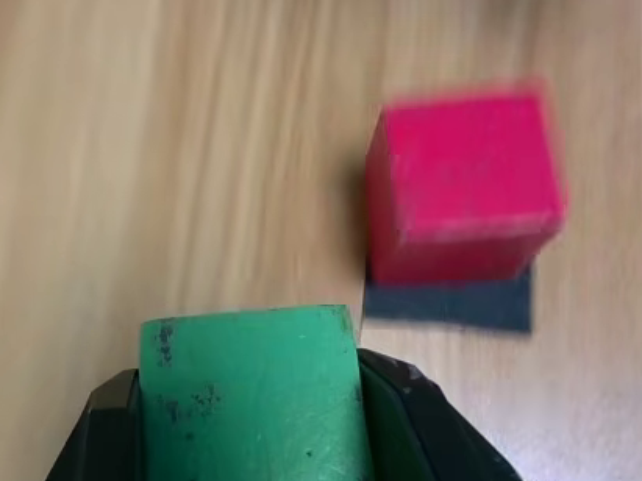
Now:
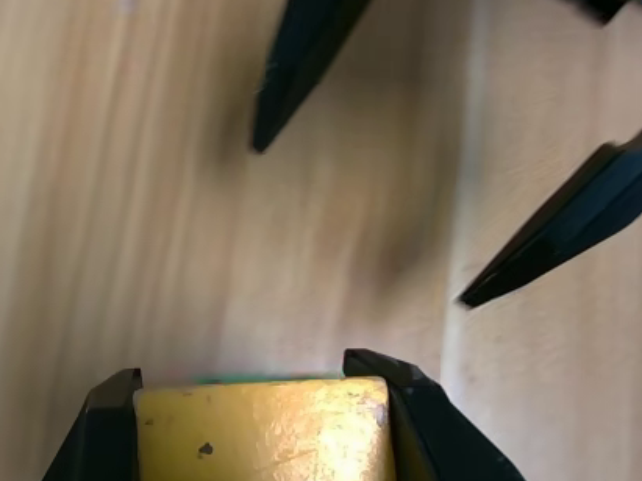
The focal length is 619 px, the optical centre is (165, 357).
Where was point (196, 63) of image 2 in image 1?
out of view
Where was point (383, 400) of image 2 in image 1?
moved
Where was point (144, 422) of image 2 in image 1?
moved
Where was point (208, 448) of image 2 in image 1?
moved
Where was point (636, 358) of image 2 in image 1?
out of view
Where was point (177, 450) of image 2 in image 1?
moved
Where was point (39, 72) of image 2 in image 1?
out of view
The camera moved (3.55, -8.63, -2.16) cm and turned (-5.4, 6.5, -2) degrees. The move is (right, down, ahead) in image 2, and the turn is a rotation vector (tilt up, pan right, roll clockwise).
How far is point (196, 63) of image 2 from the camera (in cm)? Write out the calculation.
In image 1: out of view, so can't triangulate
Estimated depth ≈ 24.9 cm
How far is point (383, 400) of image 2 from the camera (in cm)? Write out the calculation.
In image 1: it moved, so can't triangulate
Estimated depth ≈ 10.4 cm
